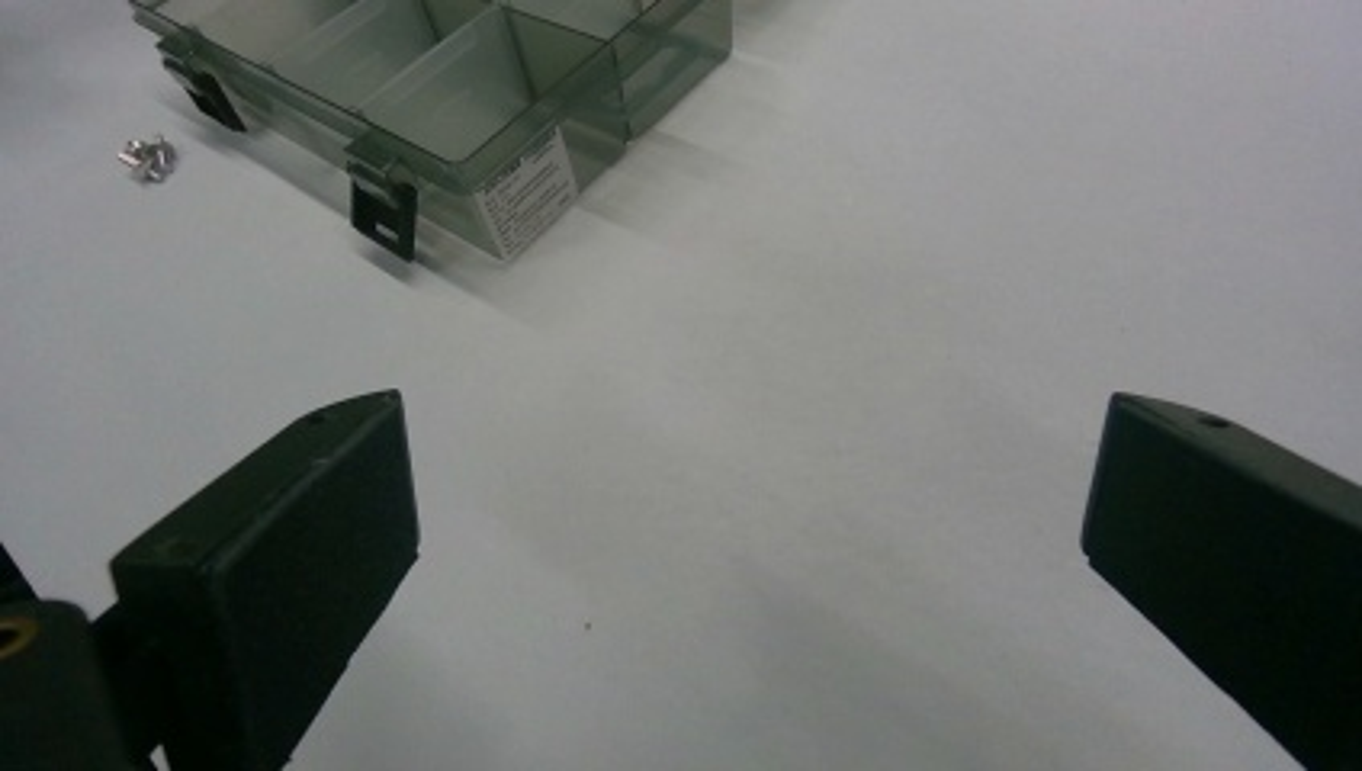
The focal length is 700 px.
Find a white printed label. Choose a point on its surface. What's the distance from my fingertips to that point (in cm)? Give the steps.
Where the fingertips would meet: pixel (734, 425), depth: about 11.2 cm
White printed label: pixel (528, 197), depth: about 21.1 cm
Ahead = object depth - fingertip depth = 21.1 - 11.2 = 9.9 cm
Right of the fingertips: about -5.5 cm
Down from the fingertips: about -6.3 cm
Straight-line distance = sqrt(ahead^2 + right^2 + down^2) = sqrt(9.9^2 + (-5.5)^2 + (-6.3)^2) = 13.0 cm
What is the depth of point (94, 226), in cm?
25.9
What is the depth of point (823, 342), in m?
0.194
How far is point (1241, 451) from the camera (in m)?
0.074
